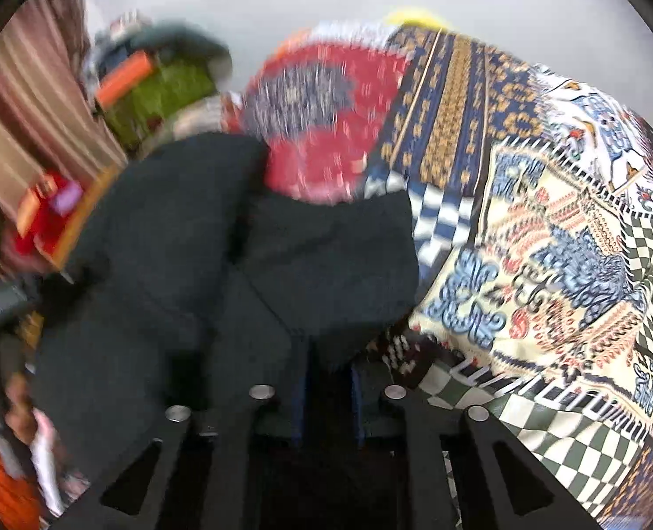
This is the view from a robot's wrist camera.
Tell me the distance between the spot at pixel (x=468, y=94) and the spot at pixel (x=410, y=197). (Unit: millimeters) Leave out the unit.
Answer:
158
Tell me the distance between the spot at pixel (x=421, y=310) and the spot at pixel (x=416, y=72). (Unit: millimeters) Leave out the unit.
Answer:
235
Tell me the distance between the spot at pixel (x=505, y=96) and the spot at pixel (x=468, y=235). (Unit: millimeters) Leave out the unit.
Answer:
197
distance camera the spot at pixel (x=468, y=235)
(Unit: millimeters) Leave out the unit.
Answer:
139
Where along the depth axis is the spot at pixel (x=468, y=94), counting from the camera in millimeters? Leave out the unit.
Answer:
202
Between the spot at pixel (x=421, y=310) and the spot at pixel (x=505, y=96), which is further from where the shot was taken?
Answer:
spot at pixel (x=505, y=96)
Camera-to-spot at pixel (x=416, y=72) range in millimeters? Leave out the unit.
Answer:
210
Quick sanity check: the spot at pixel (x=410, y=197) more than 100 millimetres out from the camera?
Answer:
Yes
